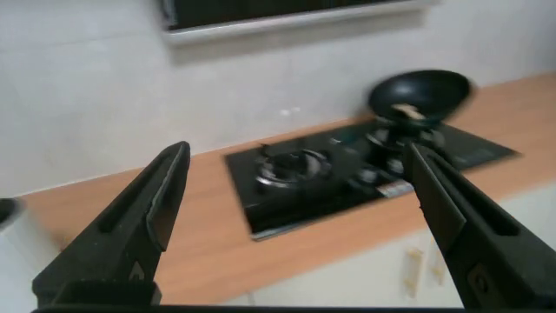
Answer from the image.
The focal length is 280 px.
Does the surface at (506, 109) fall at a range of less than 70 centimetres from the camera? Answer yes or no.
no
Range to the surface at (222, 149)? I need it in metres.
about 0.95 metres
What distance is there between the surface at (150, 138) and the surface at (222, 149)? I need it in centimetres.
about 23 centimetres
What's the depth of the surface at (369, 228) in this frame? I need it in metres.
about 0.57 metres
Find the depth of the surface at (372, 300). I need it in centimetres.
about 67 centimetres
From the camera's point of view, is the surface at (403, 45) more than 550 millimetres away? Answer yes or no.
yes
